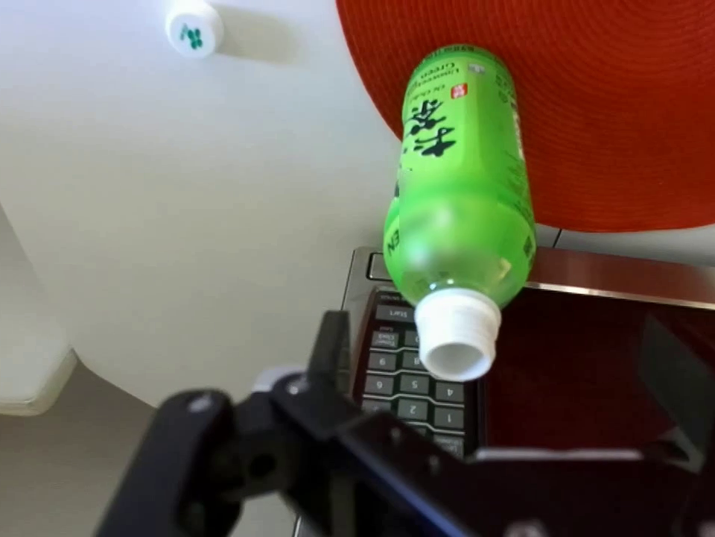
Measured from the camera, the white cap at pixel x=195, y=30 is 33.4 centimetres away.
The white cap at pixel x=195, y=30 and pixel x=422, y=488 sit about 32.6 centimetres from each other.
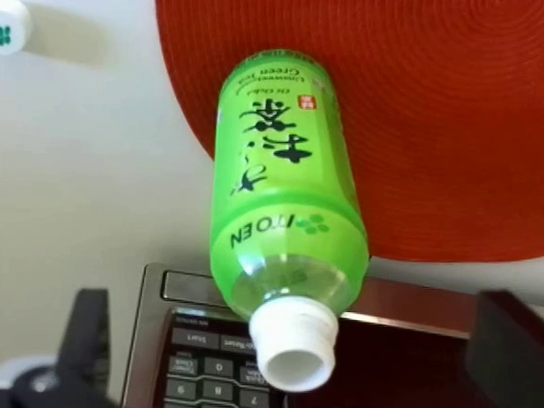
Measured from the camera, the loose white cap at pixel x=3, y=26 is 36.9 centimetres away.
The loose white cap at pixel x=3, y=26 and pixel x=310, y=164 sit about 20.1 centimetres from each other.
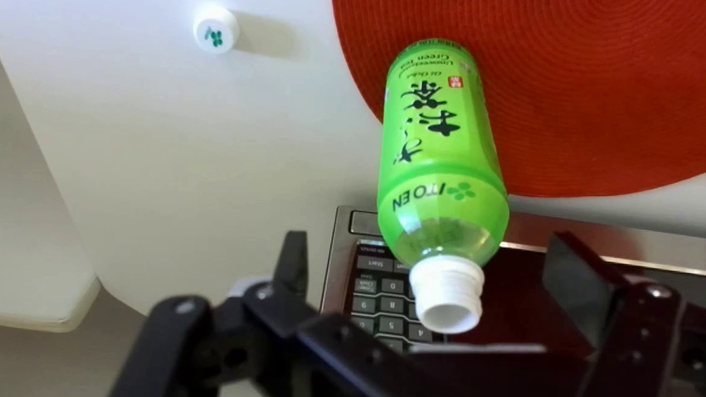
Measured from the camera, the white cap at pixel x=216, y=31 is 32.2 centimetres away.
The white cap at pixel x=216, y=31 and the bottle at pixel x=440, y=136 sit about 19.3 centimetres from each other.
